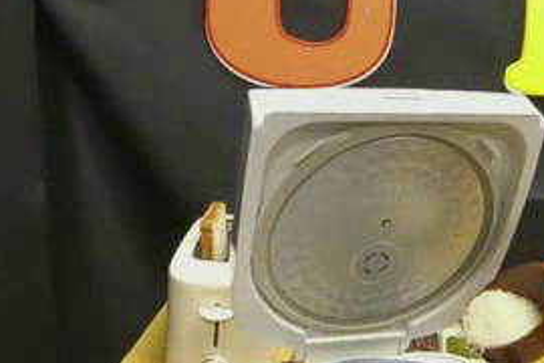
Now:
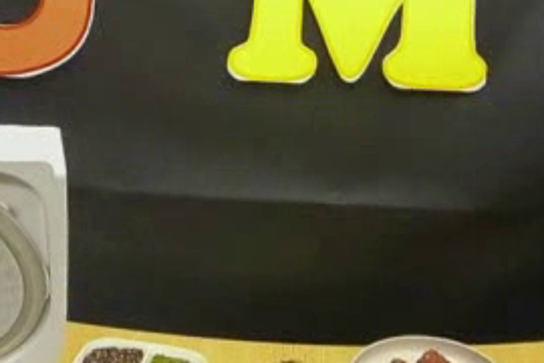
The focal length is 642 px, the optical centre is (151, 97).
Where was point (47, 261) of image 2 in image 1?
[505, 213]
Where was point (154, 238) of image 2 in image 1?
hidden
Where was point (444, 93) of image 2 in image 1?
out of view
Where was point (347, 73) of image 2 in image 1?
out of view
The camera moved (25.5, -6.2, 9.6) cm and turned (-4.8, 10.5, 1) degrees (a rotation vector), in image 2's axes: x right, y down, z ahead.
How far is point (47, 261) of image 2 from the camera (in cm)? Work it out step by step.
In image 1: (505, 213)
Lens distortion: too large to triangulate
Depth by eye ≈ 38.4 cm
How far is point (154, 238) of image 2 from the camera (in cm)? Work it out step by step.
In image 1: hidden, so can't triangulate
Depth by eye ≈ 83.7 cm
